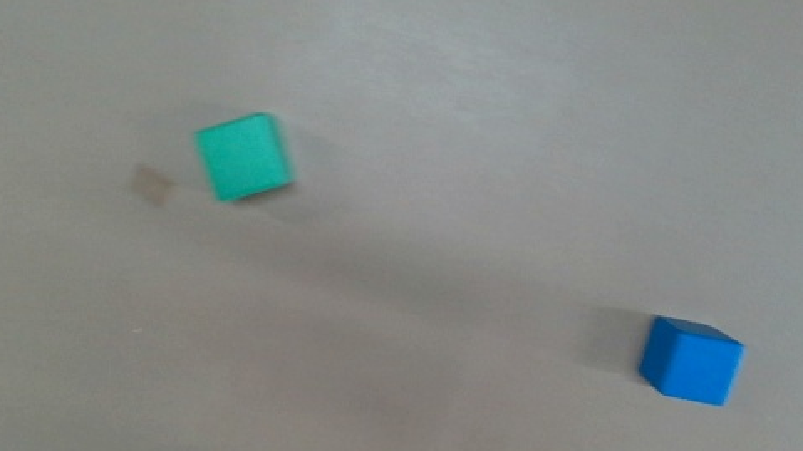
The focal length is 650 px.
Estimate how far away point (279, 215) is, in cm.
49.3
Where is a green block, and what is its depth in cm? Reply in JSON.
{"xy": [243, 156], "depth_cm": 43.3}
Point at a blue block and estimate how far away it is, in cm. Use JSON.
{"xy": [693, 359], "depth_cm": 46.7}
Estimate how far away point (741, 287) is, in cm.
50.2
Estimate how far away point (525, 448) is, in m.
0.541
